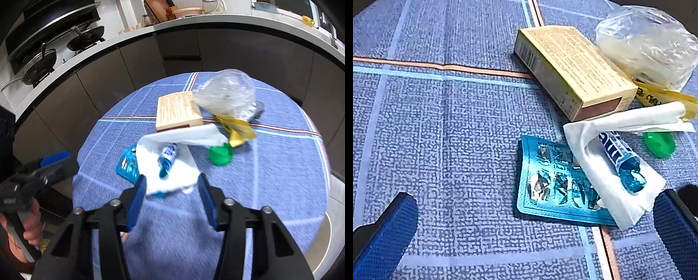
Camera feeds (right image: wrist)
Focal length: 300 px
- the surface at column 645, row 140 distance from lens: 0.275 metres.
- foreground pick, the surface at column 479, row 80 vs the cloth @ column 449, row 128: The cloth @ column 449, row 128.
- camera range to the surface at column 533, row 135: 0.241 metres.
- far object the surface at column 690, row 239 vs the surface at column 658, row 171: The surface at column 658, row 171.
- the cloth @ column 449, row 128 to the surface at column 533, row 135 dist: 0.067 metres.
